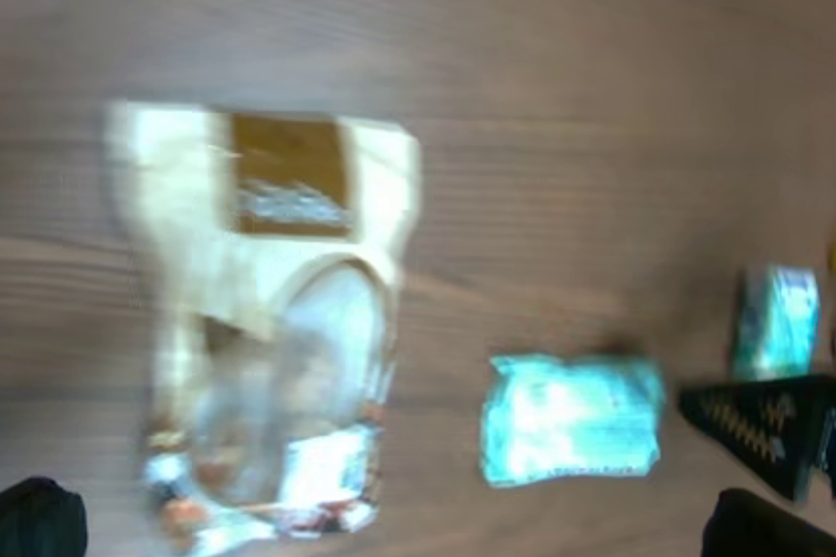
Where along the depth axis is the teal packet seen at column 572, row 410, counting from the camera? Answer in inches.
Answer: 16.4
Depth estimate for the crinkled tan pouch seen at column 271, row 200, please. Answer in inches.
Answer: 12.3
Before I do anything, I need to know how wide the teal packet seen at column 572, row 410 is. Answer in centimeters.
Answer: 7.2
